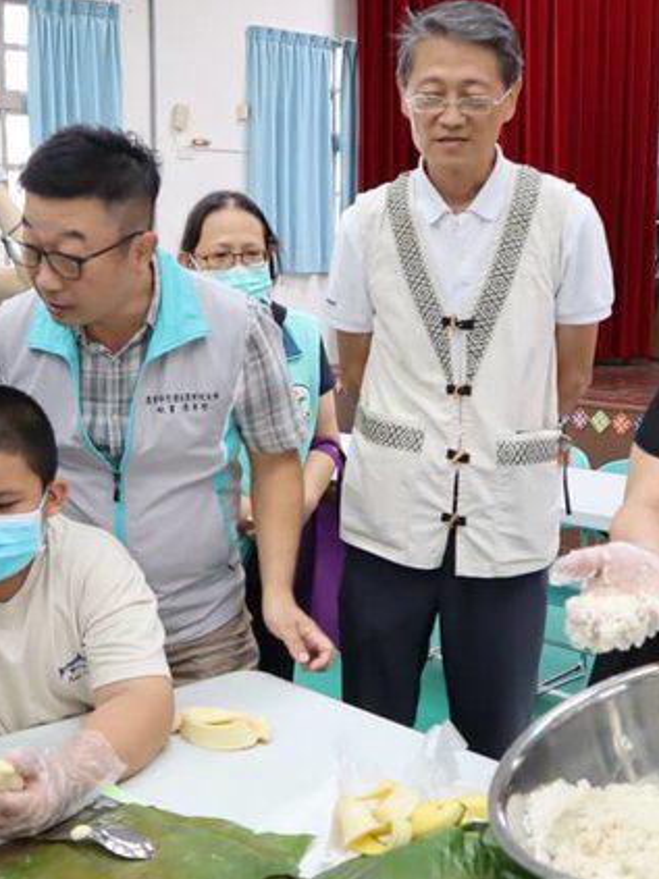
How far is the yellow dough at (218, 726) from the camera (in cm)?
155.3
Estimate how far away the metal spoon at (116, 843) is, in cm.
124.1
